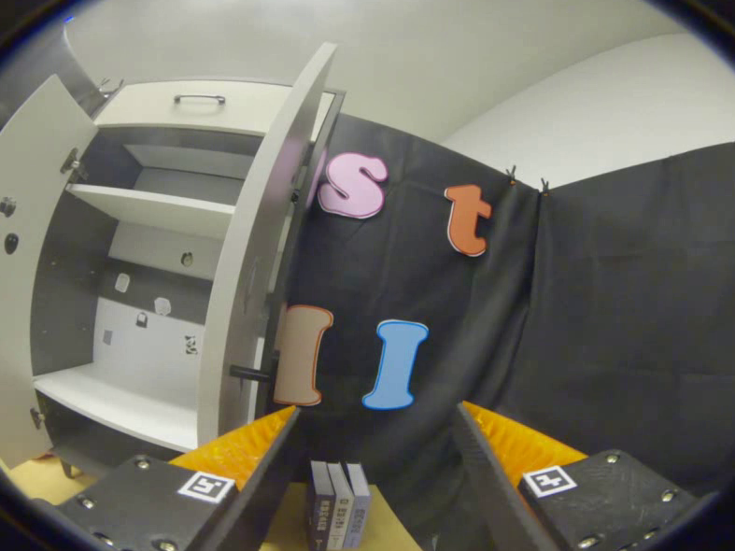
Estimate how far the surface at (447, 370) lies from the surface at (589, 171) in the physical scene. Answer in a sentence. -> The distance is about 37.3 inches.
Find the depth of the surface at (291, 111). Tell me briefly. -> Looks like 7.9 inches.
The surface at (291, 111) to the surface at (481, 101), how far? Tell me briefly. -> Straight line: 69.7 inches.
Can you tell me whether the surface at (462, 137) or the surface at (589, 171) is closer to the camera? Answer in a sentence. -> The surface at (589, 171) is nearer the lens.
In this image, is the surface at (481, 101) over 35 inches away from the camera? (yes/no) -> Yes.
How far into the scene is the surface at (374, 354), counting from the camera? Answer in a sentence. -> It's about 32.6 inches away.
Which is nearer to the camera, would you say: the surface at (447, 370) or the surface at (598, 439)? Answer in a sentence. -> That would be the surface at (598, 439).
